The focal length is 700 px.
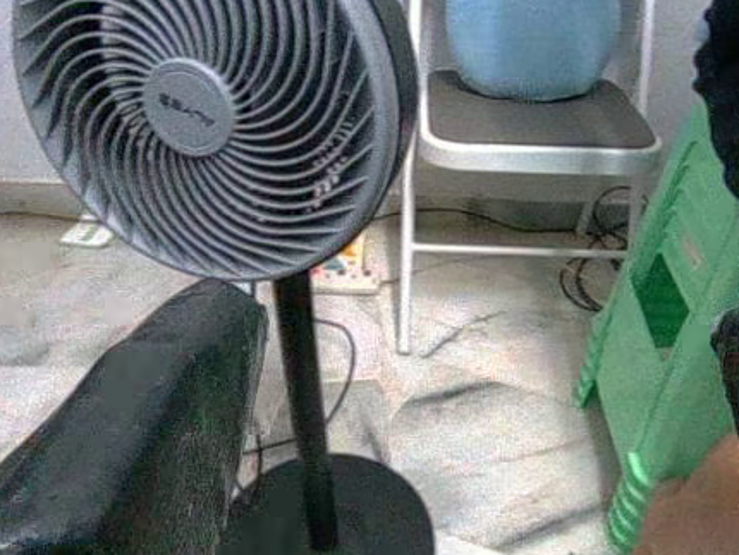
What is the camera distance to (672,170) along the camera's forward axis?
2.734ft

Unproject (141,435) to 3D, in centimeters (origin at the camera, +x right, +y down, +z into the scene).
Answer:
(-2.1, 1.4, 6.6)

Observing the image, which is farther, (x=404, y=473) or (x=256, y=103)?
(x=404, y=473)

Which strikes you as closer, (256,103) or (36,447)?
(36,447)

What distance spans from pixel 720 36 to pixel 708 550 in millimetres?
486

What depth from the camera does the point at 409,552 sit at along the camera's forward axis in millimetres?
913

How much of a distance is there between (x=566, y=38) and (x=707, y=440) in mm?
672

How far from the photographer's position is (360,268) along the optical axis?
1417 mm

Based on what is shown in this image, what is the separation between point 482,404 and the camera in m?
1.136

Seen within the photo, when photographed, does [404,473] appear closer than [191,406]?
No

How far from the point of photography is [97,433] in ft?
0.214

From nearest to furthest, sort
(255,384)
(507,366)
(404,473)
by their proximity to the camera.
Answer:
(255,384), (404,473), (507,366)

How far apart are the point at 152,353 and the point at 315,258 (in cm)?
41.1

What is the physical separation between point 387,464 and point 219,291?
993 mm

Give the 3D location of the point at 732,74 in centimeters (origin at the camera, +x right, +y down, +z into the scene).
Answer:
(32.6, -18.2, 60.5)

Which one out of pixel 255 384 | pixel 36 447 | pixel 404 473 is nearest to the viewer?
pixel 36 447

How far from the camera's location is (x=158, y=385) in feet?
0.234

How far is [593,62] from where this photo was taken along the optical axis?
113.3 centimetres

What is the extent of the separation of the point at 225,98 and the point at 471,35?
2.566 ft

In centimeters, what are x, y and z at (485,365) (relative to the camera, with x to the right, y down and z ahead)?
(20.3, 15.3, 120.7)

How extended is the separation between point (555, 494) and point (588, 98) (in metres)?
0.632

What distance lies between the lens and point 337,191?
459mm

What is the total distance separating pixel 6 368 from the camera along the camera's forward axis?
4.025 feet
